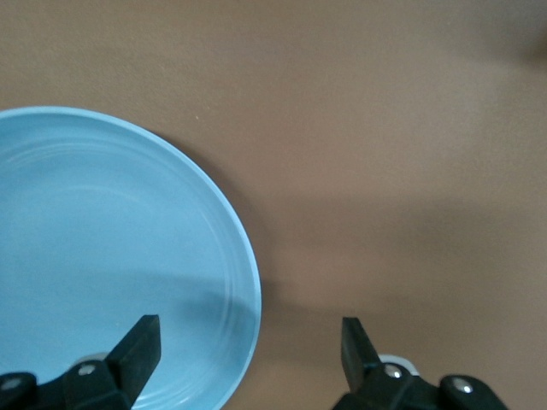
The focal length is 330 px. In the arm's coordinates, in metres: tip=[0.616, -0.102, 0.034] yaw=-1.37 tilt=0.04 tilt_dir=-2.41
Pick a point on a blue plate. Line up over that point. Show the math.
Blue plate: pixel (118, 232)
Spot straight below the gripper: (254, 311)
Gap right in the image ≈ -0.076 m
Gap up in the image ≈ 0.043 m
Image right, in the arm's axes = (cos(yaw), sin(yaw)) = (cos(-1.37), sin(-1.37)) = (0.199, -0.980)
Image up, in the arm's axes = (-sin(yaw), cos(yaw)) = (0.980, 0.199)
Move = gap right × image right + gap up × image up = -0.076 × (0.199, -0.980) + 0.043 × (0.980, 0.199) = (0.027, 0.083) m
Goal = tip + move = (0.616, -0.102) + (0.027, 0.083) = (0.643, -0.019) m
Distance to move = √(0.027² + 0.083²) = 0.087 m
Lined up to begin with (within 0.02 m)? 0.087 ≥ 0.02, so no
